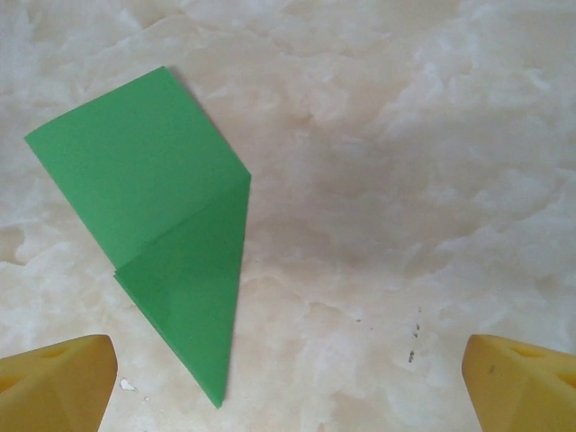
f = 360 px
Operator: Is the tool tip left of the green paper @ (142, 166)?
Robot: nope
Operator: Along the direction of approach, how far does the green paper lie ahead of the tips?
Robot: 14.1cm
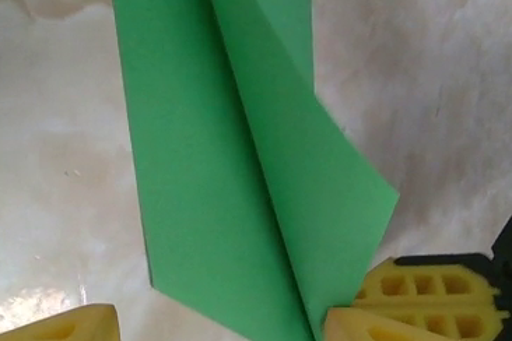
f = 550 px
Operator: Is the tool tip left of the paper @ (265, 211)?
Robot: yep
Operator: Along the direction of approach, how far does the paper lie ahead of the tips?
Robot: 10.8cm
